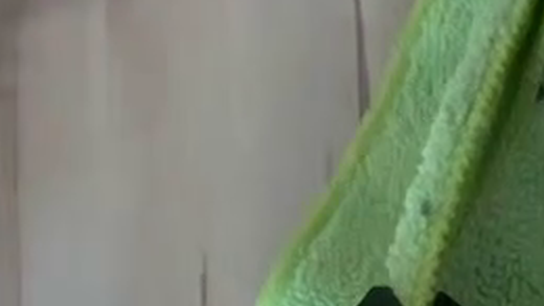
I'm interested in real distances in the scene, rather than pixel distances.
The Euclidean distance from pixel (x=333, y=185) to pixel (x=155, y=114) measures 6.5 cm.
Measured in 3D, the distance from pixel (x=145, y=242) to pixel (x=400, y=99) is 9.0 cm.
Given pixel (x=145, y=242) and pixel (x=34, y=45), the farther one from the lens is pixel (x=34, y=45).
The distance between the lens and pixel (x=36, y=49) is 24.7 cm.
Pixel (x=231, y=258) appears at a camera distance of 20.5 cm.
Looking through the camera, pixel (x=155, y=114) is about 22.5 cm away.
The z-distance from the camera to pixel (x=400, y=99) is 19.7 cm.
